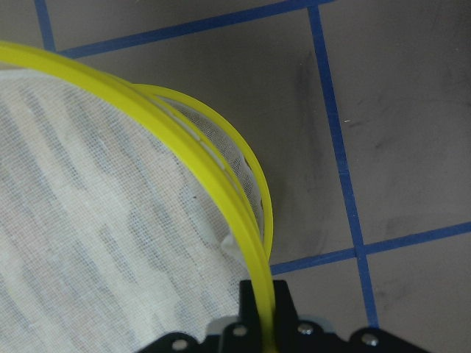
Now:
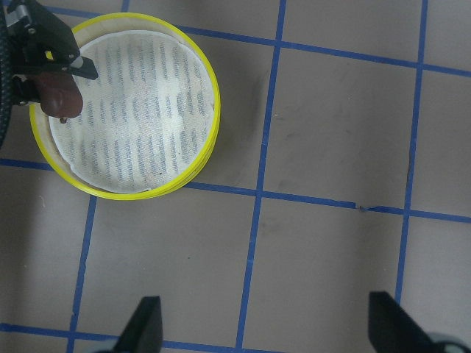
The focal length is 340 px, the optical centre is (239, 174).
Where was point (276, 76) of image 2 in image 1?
[326, 56]
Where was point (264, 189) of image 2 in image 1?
[366, 242]
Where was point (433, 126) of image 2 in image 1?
out of view
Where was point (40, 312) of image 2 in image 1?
out of view
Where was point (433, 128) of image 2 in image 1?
out of view
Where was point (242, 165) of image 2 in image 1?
[320, 217]
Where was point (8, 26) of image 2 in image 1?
moved
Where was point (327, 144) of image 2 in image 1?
[442, 137]
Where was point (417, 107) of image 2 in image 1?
out of view
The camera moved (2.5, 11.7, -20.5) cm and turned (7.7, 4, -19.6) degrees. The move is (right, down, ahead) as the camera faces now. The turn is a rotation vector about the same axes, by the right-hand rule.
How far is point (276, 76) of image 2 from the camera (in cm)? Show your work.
In image 1: (326, 56)
Lens distortion: small
Without the rotation = (326, 56) rotated by (-7.7, -4, 19.6) degrees = (324, 136)
Parallax in y = 136 - 76 = 60 px
Pixels from centre = 136 - 174 = -38 px
Depth = (focal length · move down - pixels from centre · move ahead) / parallax = (340 · 11.7 - (-38) · (-20.5)) / 60 = (3978 - 779) / 60 = 3199 / 60 = 53.3 cm
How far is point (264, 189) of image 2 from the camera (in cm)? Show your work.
In image 1: (366, 242)
Lens distortion: small
Without the rotation = (366, 242) rotated by (-7.7, -4, 19.6) degrees = (307, 325)
Parallax in y = 325 - 189 = 136 px
Pixels from centre = 325 - 174 = 151 px
Depth = (focal length · move down - pixels from centre · move ahead) / parallax = (340 · 11.7 - 151 · (-20.5)) / 136 = (3978 - (-3095.5)) / 136 = 7073.5 / 136 = 52.0 cm
